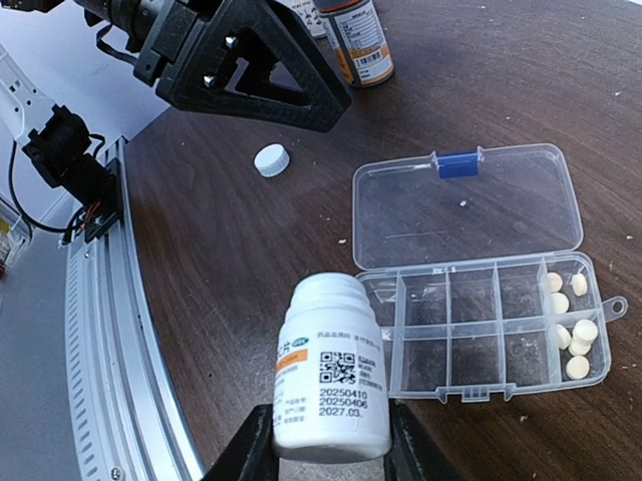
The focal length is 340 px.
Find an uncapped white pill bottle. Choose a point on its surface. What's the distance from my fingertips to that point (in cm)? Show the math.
Where the fingertips would meet: at (331, 420), depth ≈ 9.2 cm
Uncapped white pill bottle: at (331, 373), depth ≈ 8.0 cm
Forward = object depth − fingertip depth = 8.0 − 9.2 = -1.2 cm
Right of the fingertips ≈ 0.0 cm
Down from the fingertips ≈ -2.1 cm
Distance = √(forward² + right² + down²) = √((-1.2)² + 0.0² + (-2.1)²) = 2.4 cm
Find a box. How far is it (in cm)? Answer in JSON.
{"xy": [482, 291], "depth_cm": 16.0}
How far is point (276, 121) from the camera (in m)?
0.160
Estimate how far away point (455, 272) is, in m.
0.170
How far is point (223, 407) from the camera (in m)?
0.182
